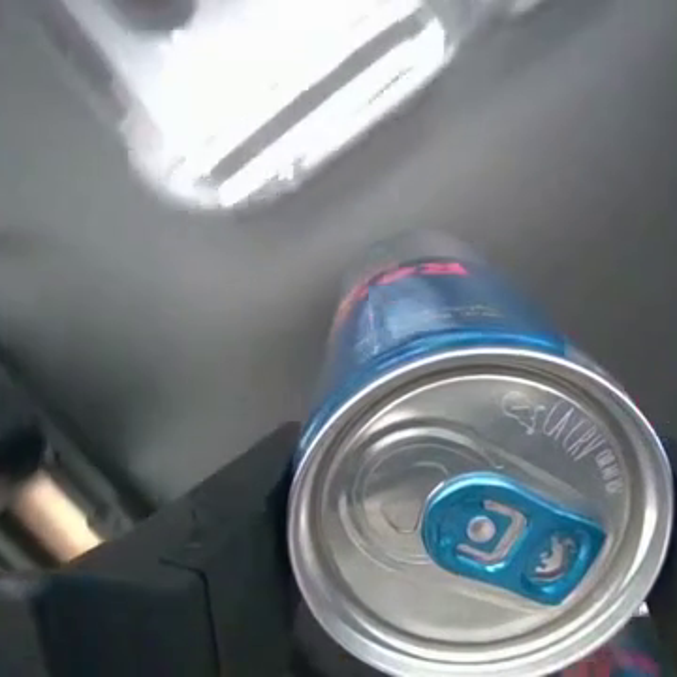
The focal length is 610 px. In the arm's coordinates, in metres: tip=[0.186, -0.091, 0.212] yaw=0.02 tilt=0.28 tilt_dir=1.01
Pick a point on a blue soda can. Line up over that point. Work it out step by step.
Blue soda can: pixel (444, 330)
Spot straight below the gripper: (460, 452)
Offset right in the picture ≈ -0.008 m
Offset up in the picture ≈ 0.024 m
Picture right, in the arm's axes = (cos(yaw), sin(yaw)) = (cos(0.02), sin(0.02)) = (1.000, 0.020)
Picture up, in the arm's axes = (-sin(yaw), cos(yaw)) = (-0.020, 1.000)
Move = offset right · picture right + offset up · picture up = -0.008 · (1.000, 0.020) + 0.024 · (-0.020, 1.000) = (-0.008, 0.024) m
Goal = tip + move = (0.186, -0.091) + (-0.008, 0.024) = (0.178, -0.067) m
Length of the move = √((-0.008)² + 0.024²) = 0.025 m
Lined up already (within 0.02 m)? 0.025 ≥ 0.02, so no
